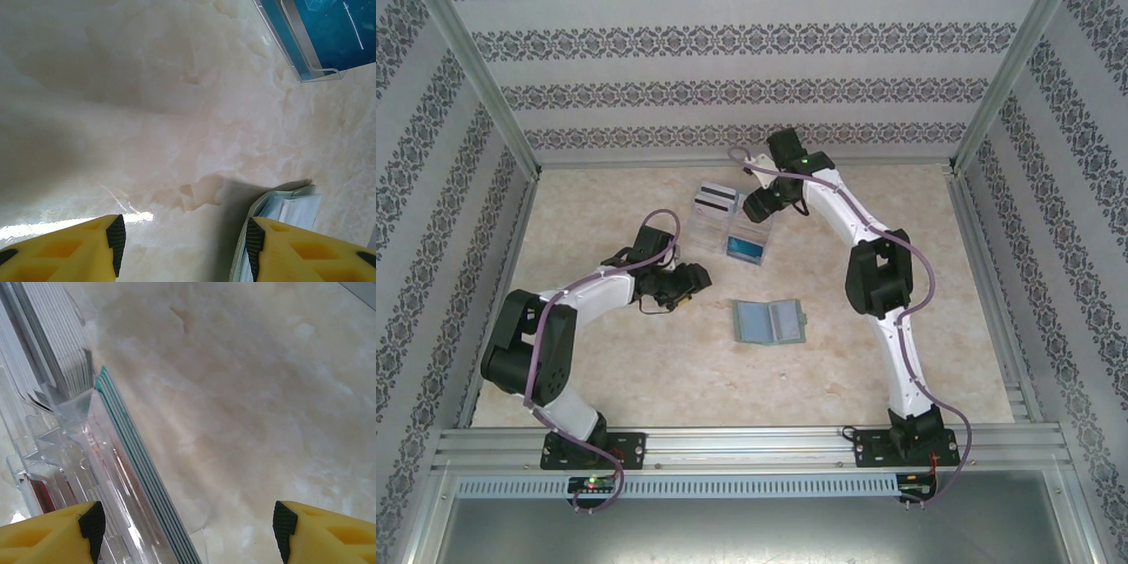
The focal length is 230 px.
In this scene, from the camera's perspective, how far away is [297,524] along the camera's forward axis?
7.5 centimetres

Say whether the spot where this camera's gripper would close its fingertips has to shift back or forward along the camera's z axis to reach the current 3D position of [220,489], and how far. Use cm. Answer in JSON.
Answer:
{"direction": "forward", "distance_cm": 8.9}

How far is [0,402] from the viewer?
0.627 feet

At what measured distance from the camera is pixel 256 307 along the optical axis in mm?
196

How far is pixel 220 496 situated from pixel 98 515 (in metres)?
0.113

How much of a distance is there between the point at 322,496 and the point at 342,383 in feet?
0.305

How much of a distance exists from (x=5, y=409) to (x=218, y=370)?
18.0 centimetres

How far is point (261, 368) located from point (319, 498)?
11.3cm

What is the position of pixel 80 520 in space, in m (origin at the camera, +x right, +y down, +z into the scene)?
(-0.035, 0.031, 0.075)

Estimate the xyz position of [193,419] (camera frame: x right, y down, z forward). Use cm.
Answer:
(0.4, -0.5, 18.8)

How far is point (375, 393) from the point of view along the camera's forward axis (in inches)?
7.39

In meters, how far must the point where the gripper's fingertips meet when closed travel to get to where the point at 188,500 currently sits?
0.091

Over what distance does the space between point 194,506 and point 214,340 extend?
0.448 feet

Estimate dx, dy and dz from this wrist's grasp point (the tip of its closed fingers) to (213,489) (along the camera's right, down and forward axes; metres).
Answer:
(0.019, 0.015, 0.089)

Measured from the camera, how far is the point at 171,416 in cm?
18.8

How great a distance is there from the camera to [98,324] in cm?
19.7

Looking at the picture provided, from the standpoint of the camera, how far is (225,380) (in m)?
0.191

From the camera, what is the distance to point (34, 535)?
0.230ft

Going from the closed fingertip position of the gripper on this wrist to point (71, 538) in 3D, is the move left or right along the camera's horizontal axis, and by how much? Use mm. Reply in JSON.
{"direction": "left", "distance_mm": 36}

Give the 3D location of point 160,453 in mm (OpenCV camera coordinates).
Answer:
(-22, 22, 185)

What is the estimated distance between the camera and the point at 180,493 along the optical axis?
0.182 meters

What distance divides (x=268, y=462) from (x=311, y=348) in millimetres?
102
